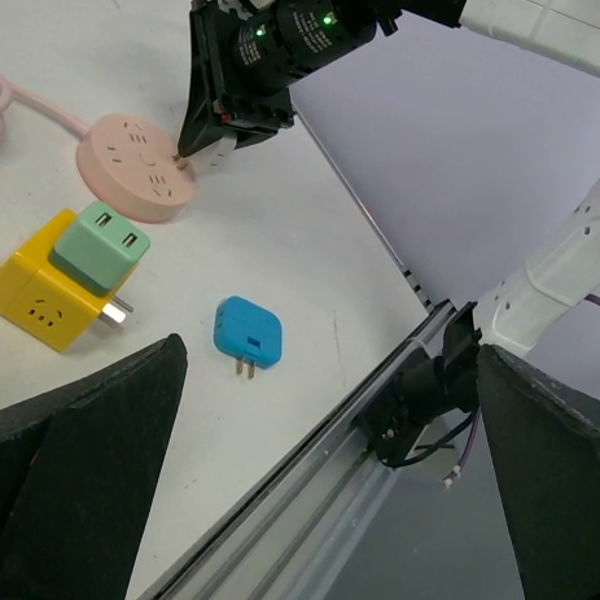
Which of the plug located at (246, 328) or the round pink power strip leaves more empty space between itself and the bottom of the image?
A: the plug
B: the round pink power strip
-> B
Would sliding the plug a little rightward in the image bring it nearer to the round pink power strip?
A: no
B: yes
-> A
If y coordinates were measured upward from the bottom edge of the photo, which of the plug or the round pink power strip would have the larger y?
A: the round pink power strip
B: the plug
-> A
If this photo were flipped left to right, which half would the round pink power strip appear in, right or left?
A: right
B: left
-> A
